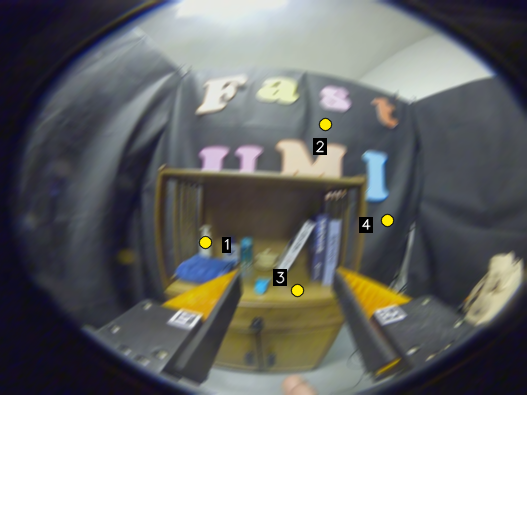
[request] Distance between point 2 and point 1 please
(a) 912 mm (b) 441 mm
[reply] a
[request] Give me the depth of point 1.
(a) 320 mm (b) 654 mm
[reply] b
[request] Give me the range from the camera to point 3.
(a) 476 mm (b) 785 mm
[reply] a
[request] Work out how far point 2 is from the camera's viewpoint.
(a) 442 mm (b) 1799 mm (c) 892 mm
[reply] c
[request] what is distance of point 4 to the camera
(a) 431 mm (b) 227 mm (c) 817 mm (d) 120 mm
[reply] c
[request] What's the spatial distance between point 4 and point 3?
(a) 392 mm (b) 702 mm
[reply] b
